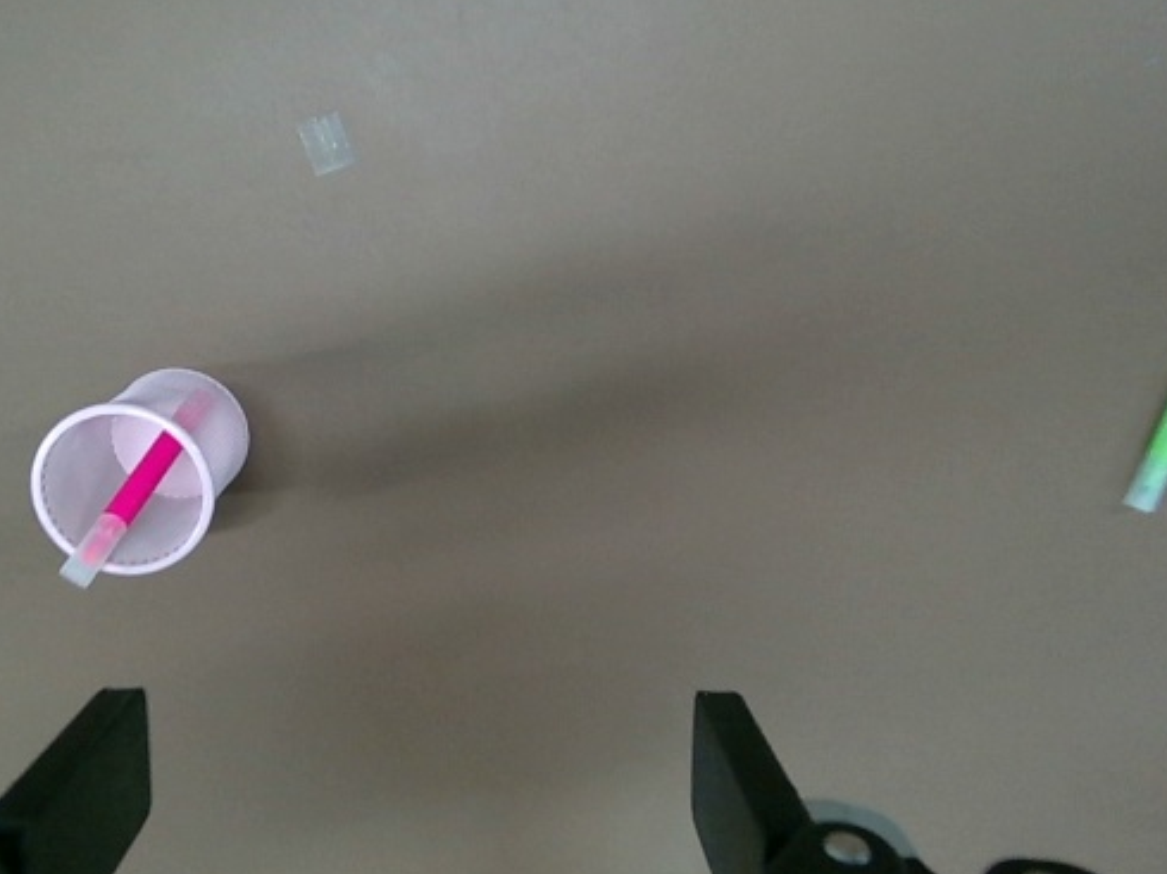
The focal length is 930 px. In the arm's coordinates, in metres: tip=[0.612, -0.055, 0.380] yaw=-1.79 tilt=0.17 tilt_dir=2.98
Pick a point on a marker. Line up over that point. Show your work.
Marker: at (144, 482)
Spot straight below the gripper: (458, 304)
Offset right in the image ≈ -0.168 m
Offset up in the image ≈ -0.078 m
Image right, in the arm's axes = (cos(yaw), sin(yaw)) = (cos(-1.79), sin(-1.79)) = (-0.217, -0.976)
Image up, in the arm's axes = (-sin(yaw), cos(yaw)) = (0.976, -0.217)
Move = offset right · image right + offset up · image up = -0.168 · (-0.217, -0.976) + (-0.078) · (0.976, -0.217) = (-0.040, 0.181) m
Target = tip + move = (0.612, -0.055) + (-0.040, 0.181) = (0.572, 0.126) m
Length of the move = √((-0.040)² + 0.181²) = 0.185 m
Lined up to begin with (within 0.02 m)? 0.185 ≥ 0.02, so no
